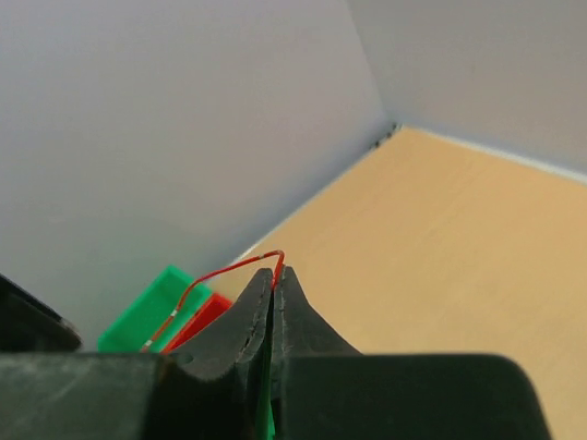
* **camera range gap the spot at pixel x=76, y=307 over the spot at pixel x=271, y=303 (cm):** 53.6
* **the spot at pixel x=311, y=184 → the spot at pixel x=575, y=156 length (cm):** 40.0
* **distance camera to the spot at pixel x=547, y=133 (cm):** 52.6
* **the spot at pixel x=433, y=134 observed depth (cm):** 70.3
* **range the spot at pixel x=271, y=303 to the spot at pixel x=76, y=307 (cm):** 63.5
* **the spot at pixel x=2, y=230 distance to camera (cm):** 55.6
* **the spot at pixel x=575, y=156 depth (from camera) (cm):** 51.3
